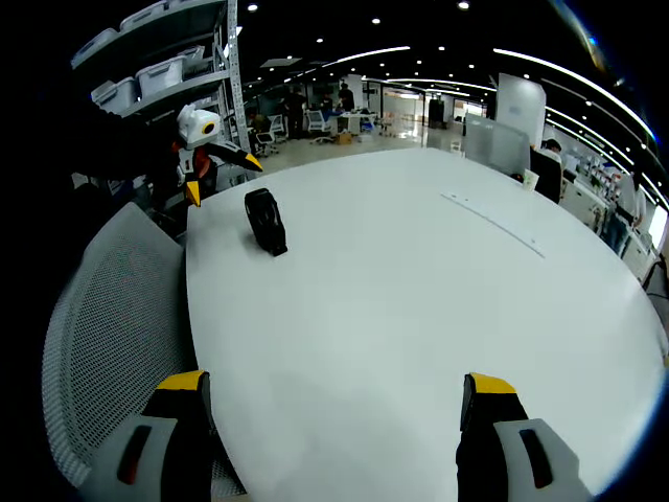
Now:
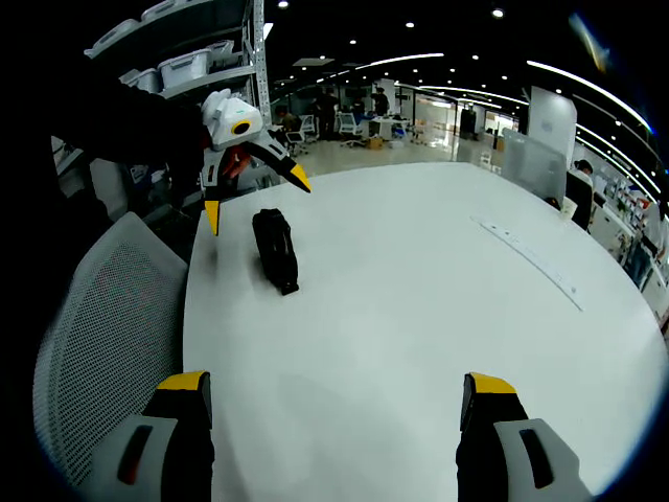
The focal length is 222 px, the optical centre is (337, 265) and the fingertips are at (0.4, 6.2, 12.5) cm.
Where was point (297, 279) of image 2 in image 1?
[285, 244]
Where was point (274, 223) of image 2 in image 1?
[262, 199]
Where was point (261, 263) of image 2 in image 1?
[253, 234]
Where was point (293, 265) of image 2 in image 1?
[282, 234]
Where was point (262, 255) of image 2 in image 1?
[254, 226]
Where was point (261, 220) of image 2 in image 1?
[251, 197]
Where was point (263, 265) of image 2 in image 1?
[255, 234]
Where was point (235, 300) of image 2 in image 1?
[231, 277]
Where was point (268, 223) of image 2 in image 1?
[257, 200]
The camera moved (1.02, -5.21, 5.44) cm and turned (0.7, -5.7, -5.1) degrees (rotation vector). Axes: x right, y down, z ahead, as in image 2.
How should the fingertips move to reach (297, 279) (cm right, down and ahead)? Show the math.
Match in image 1: (285, 244)
Lens distortion: small
Corrected for the turn = (285, 244) rotated by (-0.7, 5.7, 5.1) degrees = (310, 244)
Disparity in y = 244 - 279 = -35 px
Pixels from centre = 244 - 265 = -21 px
Depth = (focal length × move down - pixels from centre × move ahead) / disparity = (222 × (-5.21) - (-21) × 5.44) / (-35) = (-1156.62 - (-114.24)) / (-35) = -1042.38 / (-35) = 29.8 cm
Right of the camera = (x - centre x) × depth / focal length = (297 - 337) × 29.8 / 222 = -5.4 cm
Down from the camera = (y - centre y) × depth / focal length = (279 - 265) × 29.8 / 222 = 1.9 cm
Offset = (right, down, depth) - fingertips = (-5.4, 1.9, 29.8) - (0.4, 6.2, 12.5) = (-5.8, -4.3, 17.3) cm
Between the fingers? no
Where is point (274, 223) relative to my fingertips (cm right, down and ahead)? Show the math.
Match in image 1: (262, 199)
Lens distortion: too large to triangulate
Depth ≈ 27.7 cm
Right of the camera ≈ -8.2 cm
Down from the camera ≈ -5.5 cm
Offset = (right, down, depth) - fingertips = (-8.2, -5.5, 27.7) - (0.4, 6.2, 12.5) = (-8.6, -11.7, 15.2) cm
Between the fingers? no
